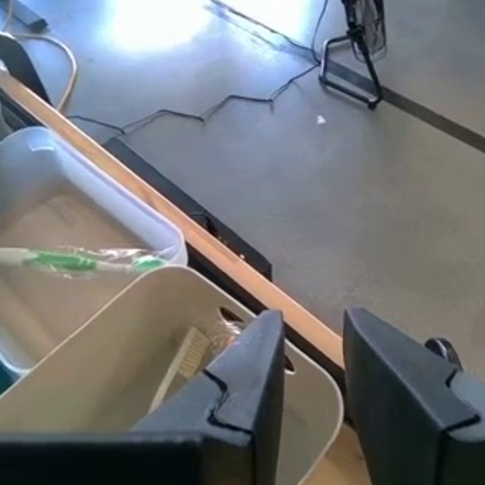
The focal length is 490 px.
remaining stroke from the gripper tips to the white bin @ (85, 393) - 0.143 m
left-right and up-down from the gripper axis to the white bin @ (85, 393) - 0.124 m to the left, 0.131 m down
